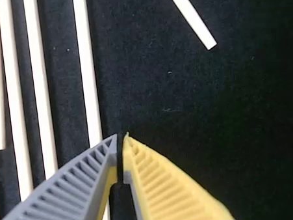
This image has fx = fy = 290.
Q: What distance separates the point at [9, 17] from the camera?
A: 143 mm
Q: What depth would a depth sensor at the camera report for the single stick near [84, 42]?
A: 141 mm
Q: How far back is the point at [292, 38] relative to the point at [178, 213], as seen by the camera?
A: 52 mm
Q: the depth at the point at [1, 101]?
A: 144 mm
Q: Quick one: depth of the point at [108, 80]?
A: 142 mm
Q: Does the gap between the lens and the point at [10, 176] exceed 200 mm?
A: No
